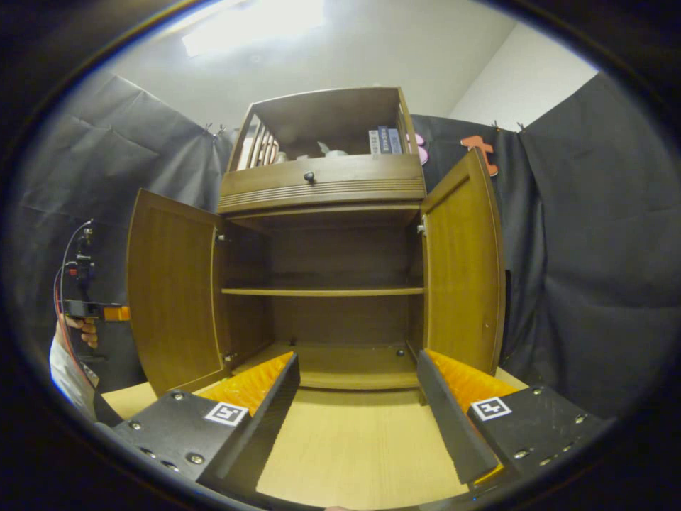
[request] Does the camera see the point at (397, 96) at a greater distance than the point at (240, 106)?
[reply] No
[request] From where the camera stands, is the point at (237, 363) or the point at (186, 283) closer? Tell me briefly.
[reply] The closer one is the point at (186, 283).
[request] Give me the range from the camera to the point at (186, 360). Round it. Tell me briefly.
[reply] Roughly 17 in.
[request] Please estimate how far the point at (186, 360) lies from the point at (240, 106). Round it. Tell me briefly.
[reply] Just about 101 in.
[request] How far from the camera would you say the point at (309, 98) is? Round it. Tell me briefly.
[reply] Estimated at 28 in.
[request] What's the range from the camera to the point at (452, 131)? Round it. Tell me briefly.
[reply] The point at (452, 131) sits about 39 in away.
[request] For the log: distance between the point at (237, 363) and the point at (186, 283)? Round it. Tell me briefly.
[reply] ~14 in
